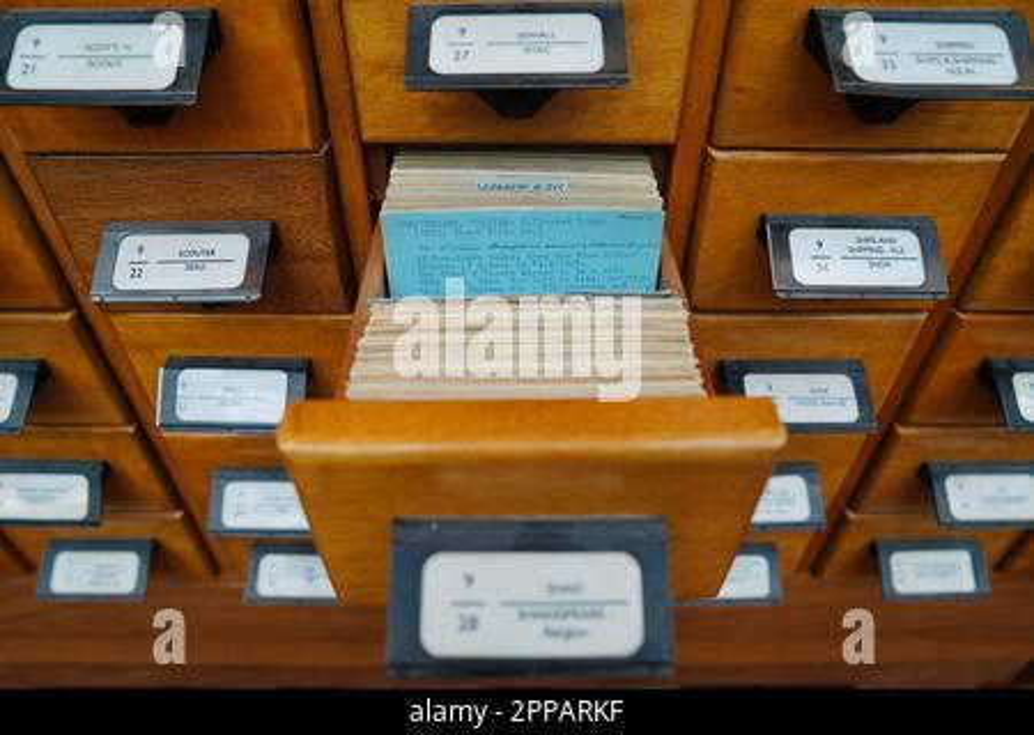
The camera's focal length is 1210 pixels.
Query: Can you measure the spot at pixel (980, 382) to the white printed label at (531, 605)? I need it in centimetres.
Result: Best guess: 30.6cm.
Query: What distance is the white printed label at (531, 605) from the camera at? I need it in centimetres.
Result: Estimated at 40.3cm.
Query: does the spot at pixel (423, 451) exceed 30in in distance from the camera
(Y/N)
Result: N
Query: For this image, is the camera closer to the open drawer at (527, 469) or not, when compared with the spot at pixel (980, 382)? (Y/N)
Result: Y
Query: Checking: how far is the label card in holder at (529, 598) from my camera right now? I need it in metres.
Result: Depth: 0.403m.
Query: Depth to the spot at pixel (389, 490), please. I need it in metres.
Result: Roughly 0.395m from the viewpoint.
